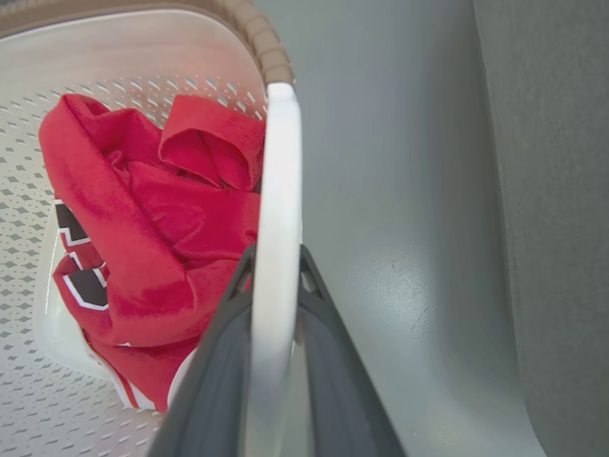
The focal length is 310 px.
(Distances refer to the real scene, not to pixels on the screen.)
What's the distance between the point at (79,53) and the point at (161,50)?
0.046 m.

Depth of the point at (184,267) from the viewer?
0.165 m.

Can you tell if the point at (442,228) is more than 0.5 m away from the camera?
No.

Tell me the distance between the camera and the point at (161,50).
0.143 m.

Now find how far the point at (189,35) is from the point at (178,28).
0.005 m.

